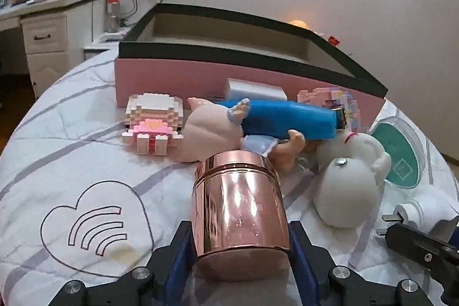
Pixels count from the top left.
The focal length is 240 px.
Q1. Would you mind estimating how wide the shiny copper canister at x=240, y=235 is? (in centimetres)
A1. 4.3 centimetres wide.

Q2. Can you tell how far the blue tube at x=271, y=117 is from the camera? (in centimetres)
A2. The depth is 15.3 centimetres.

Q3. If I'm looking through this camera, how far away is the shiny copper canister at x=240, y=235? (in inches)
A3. Approximately 3.6 inches.

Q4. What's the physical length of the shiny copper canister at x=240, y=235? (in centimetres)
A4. 6.3 centimetres.

